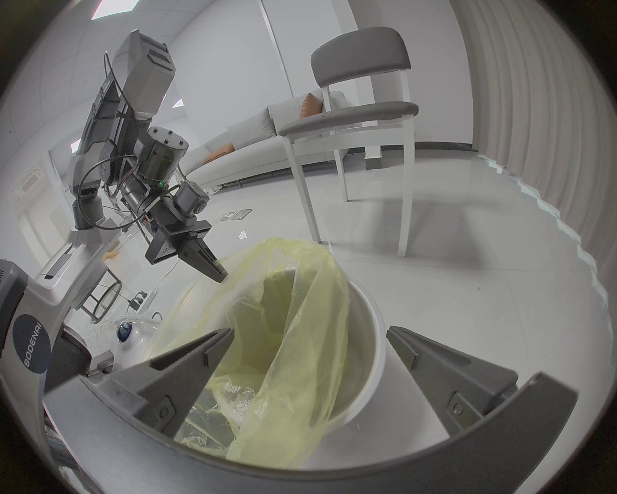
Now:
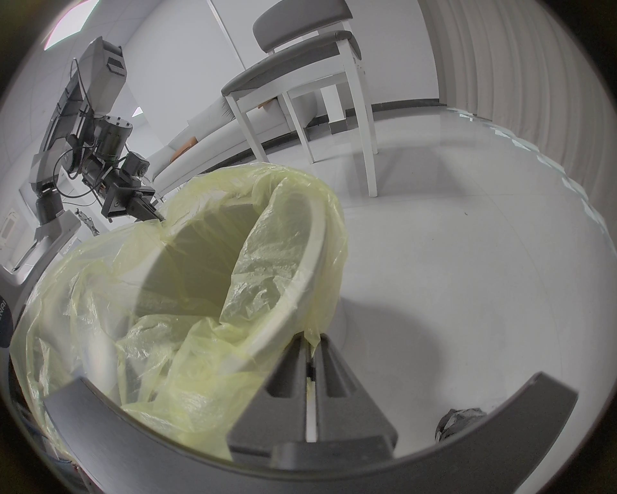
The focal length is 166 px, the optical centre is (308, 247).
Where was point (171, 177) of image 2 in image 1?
[203, 178]
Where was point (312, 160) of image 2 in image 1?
[346, 197]
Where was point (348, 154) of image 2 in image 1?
[380, 199]
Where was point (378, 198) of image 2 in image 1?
[405, 258]
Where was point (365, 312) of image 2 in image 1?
hidden
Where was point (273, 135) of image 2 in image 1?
[311, 160]
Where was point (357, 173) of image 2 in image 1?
[388, 225]
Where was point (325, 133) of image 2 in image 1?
[360, 166]
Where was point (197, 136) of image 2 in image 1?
[234, 143]
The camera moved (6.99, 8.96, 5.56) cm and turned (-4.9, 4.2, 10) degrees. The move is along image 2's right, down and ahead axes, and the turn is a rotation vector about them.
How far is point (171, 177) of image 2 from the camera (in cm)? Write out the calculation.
Match in image 1: (203, 178)
Lens distortion: too large to triangulate
Depth ≈ 161.6 cm
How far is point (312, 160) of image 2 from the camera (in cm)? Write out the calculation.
Match in image 1: (346, 197)
Lens distortion: too large to triangulate
Depth ≈ 82.8 cm
